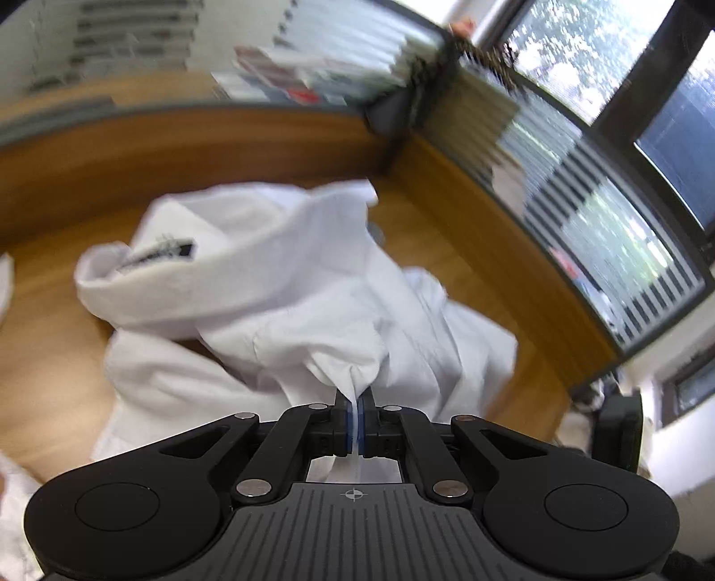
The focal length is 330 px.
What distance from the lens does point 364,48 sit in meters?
0.385

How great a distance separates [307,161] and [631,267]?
1.830 ft

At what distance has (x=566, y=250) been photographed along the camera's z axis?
1.534 ft

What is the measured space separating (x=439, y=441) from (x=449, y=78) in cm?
64.4

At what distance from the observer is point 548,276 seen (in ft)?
1.600

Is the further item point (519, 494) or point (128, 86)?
point (128, 86)

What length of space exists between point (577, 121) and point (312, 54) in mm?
410

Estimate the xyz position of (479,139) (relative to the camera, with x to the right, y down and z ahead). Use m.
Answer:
(0.217, -0.305, 0.516)

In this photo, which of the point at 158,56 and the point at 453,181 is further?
the point at 453,181

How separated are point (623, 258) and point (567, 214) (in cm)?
11.8

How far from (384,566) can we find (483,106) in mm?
635

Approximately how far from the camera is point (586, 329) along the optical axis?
0.458 meters

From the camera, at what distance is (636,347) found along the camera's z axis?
1.313 feet

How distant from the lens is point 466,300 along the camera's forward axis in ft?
1.704

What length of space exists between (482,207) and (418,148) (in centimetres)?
17.7

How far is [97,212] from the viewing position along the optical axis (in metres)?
0.319

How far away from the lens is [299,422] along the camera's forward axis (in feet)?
0.294

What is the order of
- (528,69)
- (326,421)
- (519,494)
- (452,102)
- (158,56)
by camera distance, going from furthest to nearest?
(452,102) → (528,69) → (158,56) → (326,421) → (519,494)

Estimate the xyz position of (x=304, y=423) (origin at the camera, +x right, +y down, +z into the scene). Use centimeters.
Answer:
(-1.5, 3.2, 9.0)

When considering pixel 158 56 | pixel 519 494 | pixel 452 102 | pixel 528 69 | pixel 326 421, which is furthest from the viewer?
pixel 452 102

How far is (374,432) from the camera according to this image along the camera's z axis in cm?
9.6

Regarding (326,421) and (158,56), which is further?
(158,56)

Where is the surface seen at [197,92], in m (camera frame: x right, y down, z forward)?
(-0.190, -0.258, 0.302)
